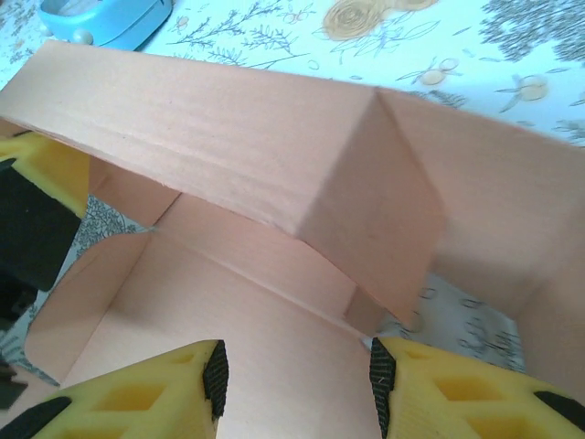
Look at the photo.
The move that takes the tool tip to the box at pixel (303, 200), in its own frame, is 0.0 centimetres to the right, 4.6 centimetres up and 0.5 centimetres back.
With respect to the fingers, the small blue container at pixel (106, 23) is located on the left.
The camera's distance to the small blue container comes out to 27.0 centimetres.
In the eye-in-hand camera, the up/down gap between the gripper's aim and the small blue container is 9.3 centimetres up.
